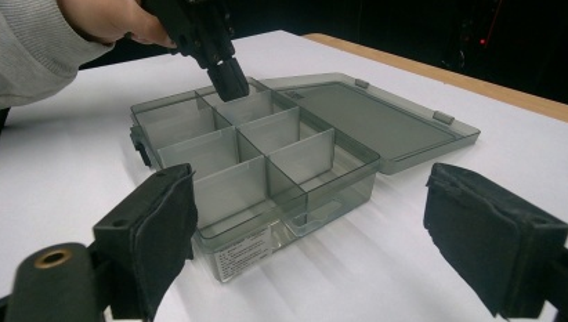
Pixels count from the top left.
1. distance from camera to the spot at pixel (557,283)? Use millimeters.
60 mm from the camera.
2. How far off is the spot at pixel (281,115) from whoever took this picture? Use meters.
The depth is 0.263 m.
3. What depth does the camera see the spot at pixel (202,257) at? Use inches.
The camera is 7.6 in from the spot at pixel (202,257).
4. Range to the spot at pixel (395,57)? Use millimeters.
540 mm.
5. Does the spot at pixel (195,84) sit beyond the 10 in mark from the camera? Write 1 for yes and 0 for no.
1
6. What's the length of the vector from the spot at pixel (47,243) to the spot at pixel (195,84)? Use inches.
I'd say 11.1 in.
